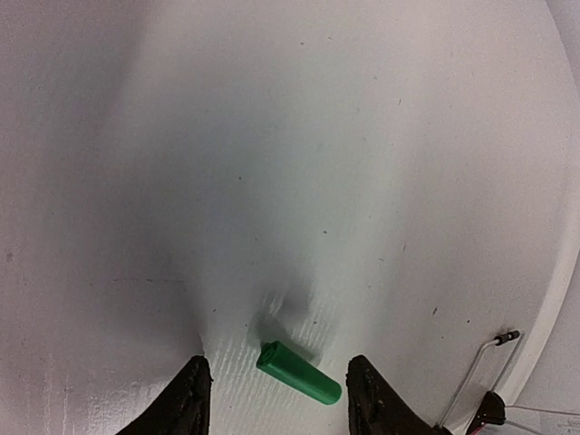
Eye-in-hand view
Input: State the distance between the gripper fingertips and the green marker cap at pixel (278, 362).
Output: 4 millimeters
